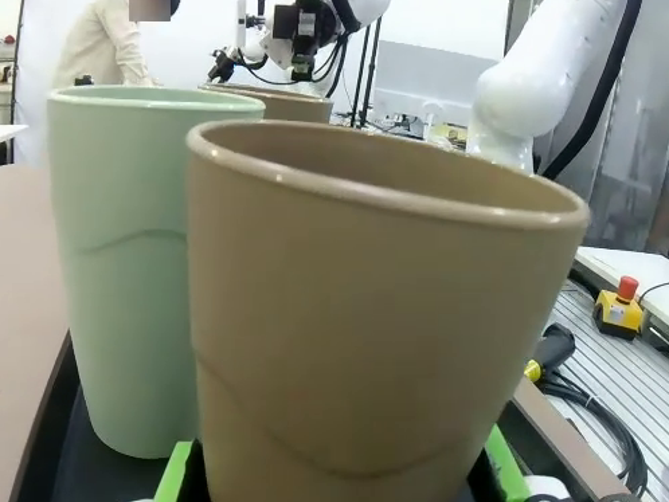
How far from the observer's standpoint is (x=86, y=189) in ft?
0.45

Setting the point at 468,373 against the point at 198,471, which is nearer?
the point at 468,373

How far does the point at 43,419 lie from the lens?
189mm

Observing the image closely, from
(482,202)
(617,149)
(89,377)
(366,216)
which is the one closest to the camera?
(366,216)

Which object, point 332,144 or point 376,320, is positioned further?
point 332,144

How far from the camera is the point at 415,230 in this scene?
0.06 metres

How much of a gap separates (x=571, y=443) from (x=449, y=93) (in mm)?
1991

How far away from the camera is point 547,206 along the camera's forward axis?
3.69 inches

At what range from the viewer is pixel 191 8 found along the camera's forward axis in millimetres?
2694

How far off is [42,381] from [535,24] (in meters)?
0.68

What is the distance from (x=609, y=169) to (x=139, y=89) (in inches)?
128.29

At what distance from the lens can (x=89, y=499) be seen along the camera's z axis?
6.40 inches

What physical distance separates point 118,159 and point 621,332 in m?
0.83

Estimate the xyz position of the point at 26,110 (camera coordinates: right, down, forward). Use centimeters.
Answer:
(-190.1, -89.2, 251.3)

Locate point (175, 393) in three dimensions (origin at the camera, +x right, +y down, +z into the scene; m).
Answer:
(-0.061, 0.054, 0.174)

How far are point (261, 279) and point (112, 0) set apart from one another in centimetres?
237.9

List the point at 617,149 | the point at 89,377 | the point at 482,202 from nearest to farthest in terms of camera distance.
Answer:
1. the point at 482,202
2. the point at 89,377
3. the point at 617,149

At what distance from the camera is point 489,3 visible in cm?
302.3

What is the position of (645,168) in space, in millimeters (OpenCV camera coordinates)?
(1891, -532, 2534)

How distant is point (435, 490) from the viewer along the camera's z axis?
0.275 ft

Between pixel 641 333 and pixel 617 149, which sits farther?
pixel 617 149

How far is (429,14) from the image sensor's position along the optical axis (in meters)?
3.08

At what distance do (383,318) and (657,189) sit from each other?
308.5 centimetres
